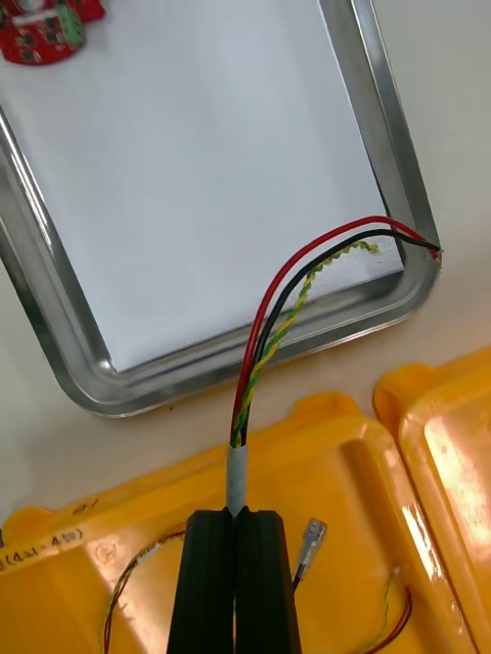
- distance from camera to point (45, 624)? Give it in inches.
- 12.1 inches
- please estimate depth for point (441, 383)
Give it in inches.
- 9.0 inches
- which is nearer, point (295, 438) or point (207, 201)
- point (295, 438)
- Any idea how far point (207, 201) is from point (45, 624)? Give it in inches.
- 13.4 inches
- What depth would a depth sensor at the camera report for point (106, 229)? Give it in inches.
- 10.8 inches
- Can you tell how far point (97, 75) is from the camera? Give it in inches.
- 10.0 inches
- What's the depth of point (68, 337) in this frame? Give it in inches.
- 10.9 inches
